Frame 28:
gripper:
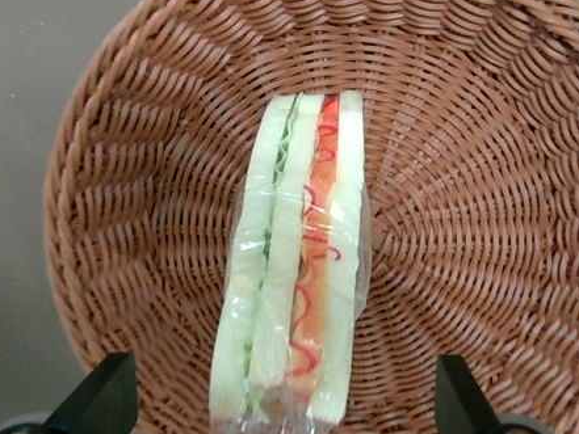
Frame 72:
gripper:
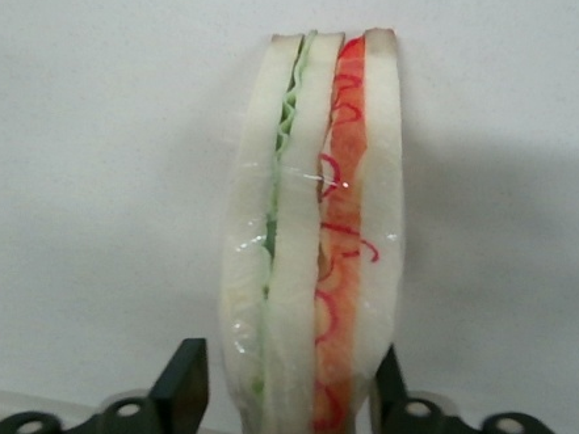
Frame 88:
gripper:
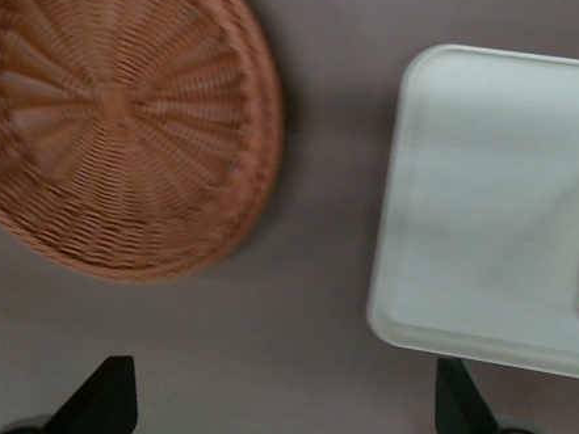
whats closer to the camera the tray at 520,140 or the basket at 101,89 The tray is nearer.
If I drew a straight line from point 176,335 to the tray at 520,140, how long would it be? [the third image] That's roughly 37.6 centimetres.
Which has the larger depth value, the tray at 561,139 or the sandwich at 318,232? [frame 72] Farther: the tray
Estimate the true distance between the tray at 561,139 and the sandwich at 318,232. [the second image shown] Roughly 11.0 centimetres in a straight line.
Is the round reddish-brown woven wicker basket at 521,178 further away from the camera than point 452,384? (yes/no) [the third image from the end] Yes
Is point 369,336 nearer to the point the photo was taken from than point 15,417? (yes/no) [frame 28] Yes
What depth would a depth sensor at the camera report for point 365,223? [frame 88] Its depth is about 43.5 centimetres.
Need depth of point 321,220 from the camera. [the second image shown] The camera is 14.6 centimetres from point 321,220.
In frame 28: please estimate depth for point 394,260 The camera is 28.1 centimetres from point 394,260.
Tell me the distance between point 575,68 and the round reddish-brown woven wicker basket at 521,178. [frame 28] The distance is about 6.6 centimetres.
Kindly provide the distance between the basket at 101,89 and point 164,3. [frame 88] approx 9.4 centimetres
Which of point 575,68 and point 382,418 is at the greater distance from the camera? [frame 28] Point 382,418 is the farther one.
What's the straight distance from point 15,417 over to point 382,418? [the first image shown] Close to 23.3 centimetres.
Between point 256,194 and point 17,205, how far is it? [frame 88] approx 22.6 centimetres
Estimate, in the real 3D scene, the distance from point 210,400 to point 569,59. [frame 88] ~46.9 centimetres
